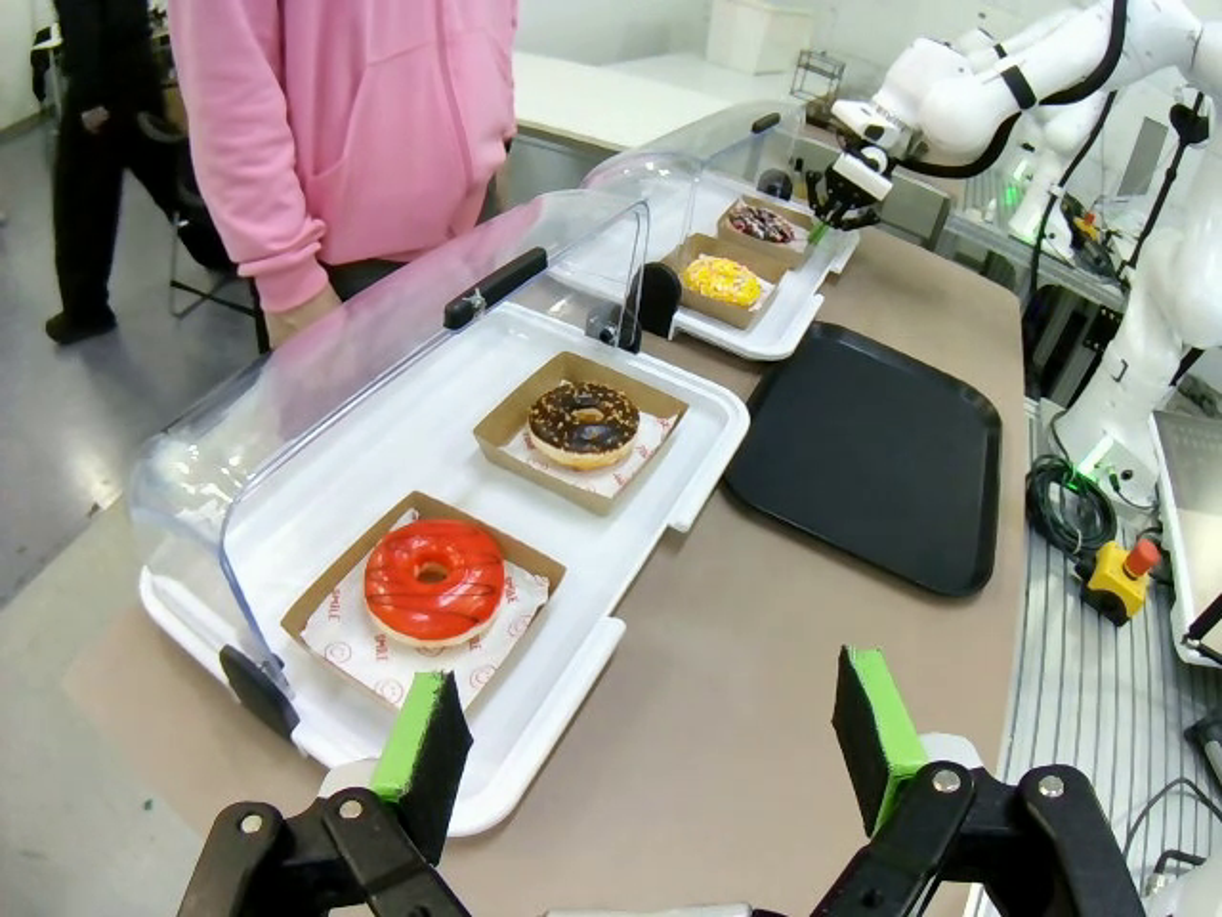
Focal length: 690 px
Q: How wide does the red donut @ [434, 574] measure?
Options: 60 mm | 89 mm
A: 89 mm
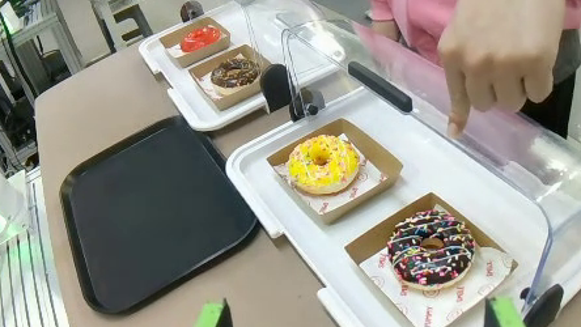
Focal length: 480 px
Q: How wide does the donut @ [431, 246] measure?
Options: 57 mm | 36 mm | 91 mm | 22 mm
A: 91 mm
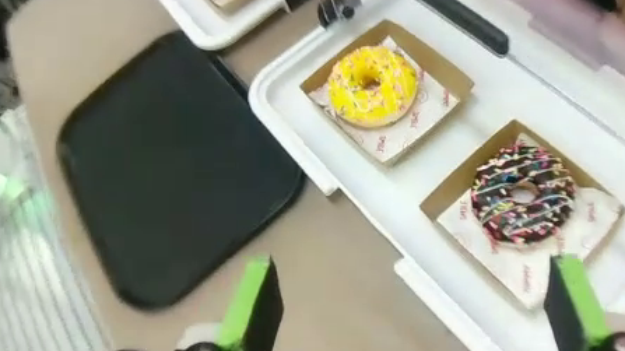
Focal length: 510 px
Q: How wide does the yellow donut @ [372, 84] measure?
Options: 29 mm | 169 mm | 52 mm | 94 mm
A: 94 mm
